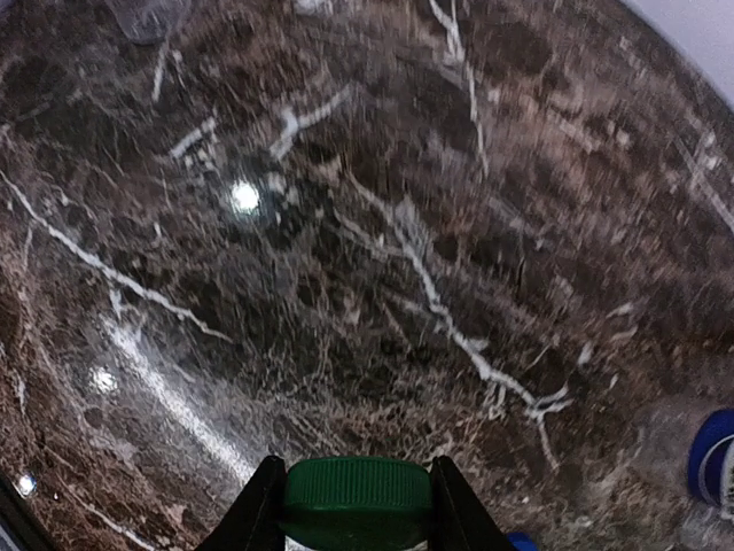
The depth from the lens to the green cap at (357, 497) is three inches.
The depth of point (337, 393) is nine inches.
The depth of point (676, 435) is eight inches.
